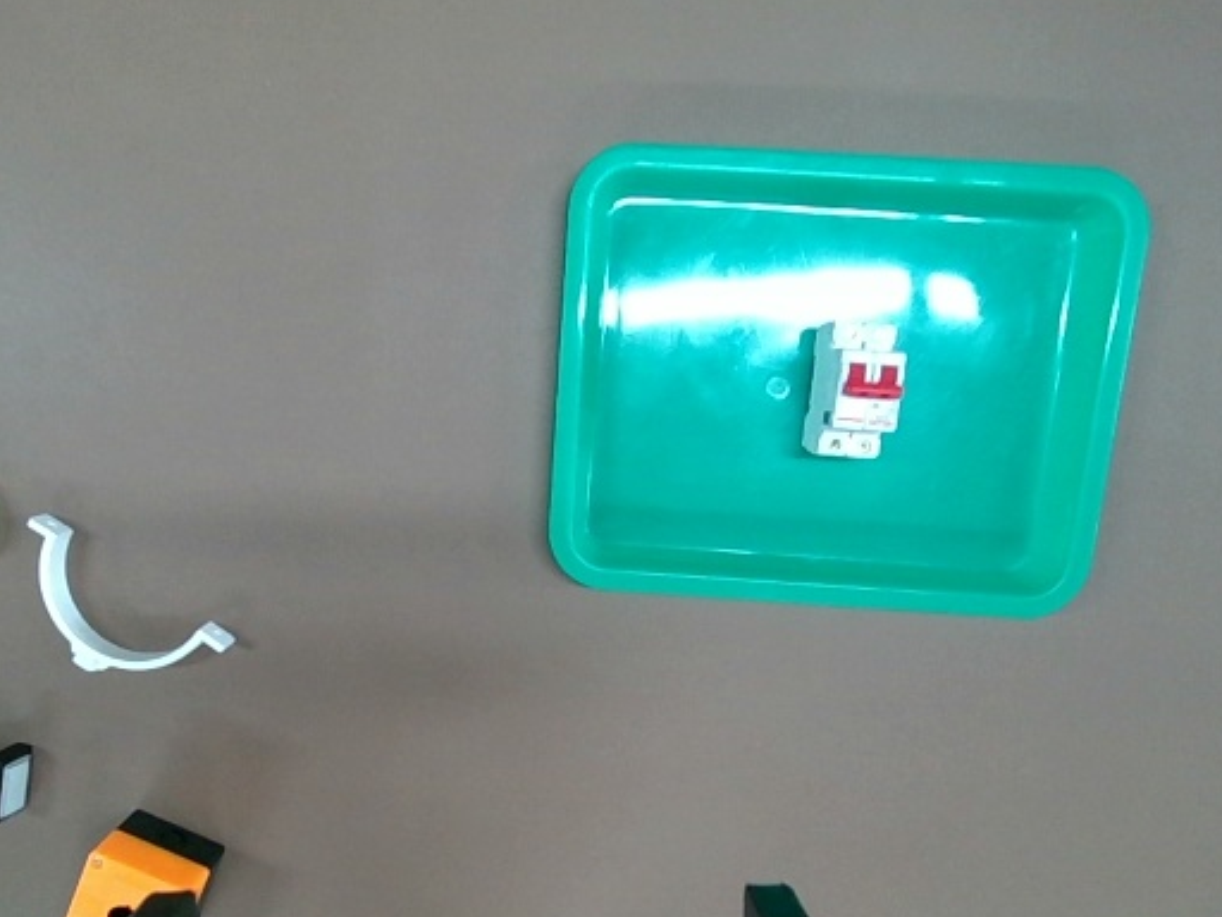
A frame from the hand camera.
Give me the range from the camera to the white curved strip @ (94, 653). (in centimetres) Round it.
I'd estimate 62 centimetres.
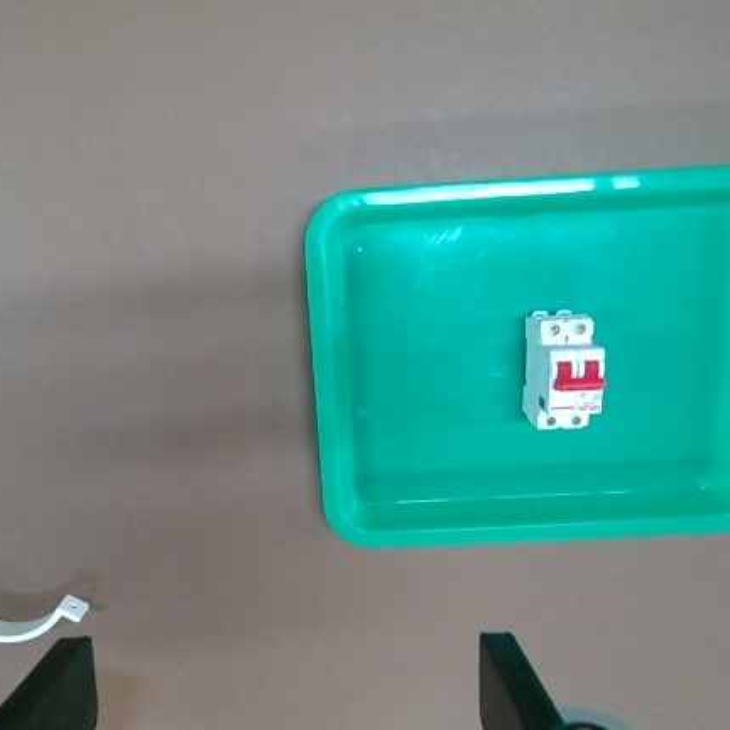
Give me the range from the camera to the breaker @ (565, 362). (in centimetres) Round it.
I'd estimate 42 centimetres.
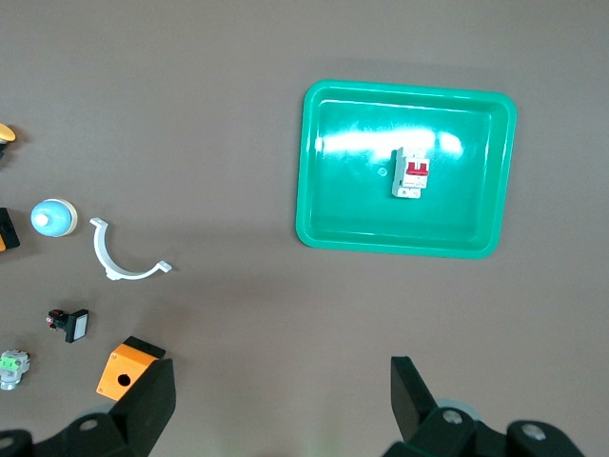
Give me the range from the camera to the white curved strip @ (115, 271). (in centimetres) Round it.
I'd estimate 62 centimetres.
